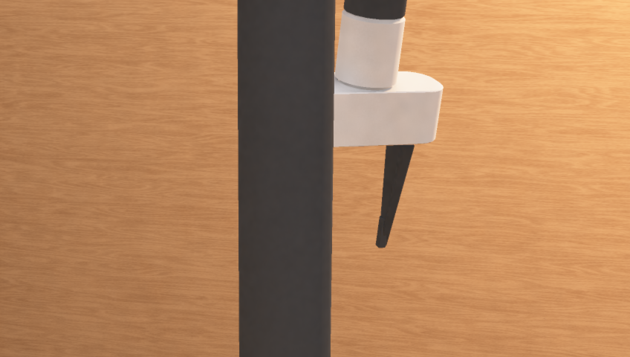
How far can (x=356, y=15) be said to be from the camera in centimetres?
94.6

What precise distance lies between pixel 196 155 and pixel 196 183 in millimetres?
93

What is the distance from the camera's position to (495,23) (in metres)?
3.857

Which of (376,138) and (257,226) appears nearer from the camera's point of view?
(257,226)

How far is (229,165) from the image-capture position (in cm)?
412.8

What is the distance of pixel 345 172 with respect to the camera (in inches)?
158.73

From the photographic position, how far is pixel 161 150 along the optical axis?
4183 millimetres

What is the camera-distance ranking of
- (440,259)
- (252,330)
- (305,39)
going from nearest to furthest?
(305,39) → (252,330) → (440,259)

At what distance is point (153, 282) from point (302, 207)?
3.691 m

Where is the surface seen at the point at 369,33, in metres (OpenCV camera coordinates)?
(0.042, -0.110, 0.945)

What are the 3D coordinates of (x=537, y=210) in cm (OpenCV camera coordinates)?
(69.7, 10.1, 389.1)

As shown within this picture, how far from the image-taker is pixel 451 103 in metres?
3.920

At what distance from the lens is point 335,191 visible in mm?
4048

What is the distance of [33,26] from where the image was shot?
424.8 centimetres

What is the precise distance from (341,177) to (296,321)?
341.6cm

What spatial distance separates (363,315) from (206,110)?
0.853 meters

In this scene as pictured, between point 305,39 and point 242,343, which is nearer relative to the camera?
point 305,39

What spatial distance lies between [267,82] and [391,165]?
436 millimetres

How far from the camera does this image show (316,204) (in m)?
0.614

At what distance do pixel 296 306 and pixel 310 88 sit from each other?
110 millimetres

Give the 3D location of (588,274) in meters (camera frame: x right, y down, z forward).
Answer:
(0.851, 0.300, 3.875)

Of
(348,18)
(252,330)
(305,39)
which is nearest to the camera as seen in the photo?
(305,39)
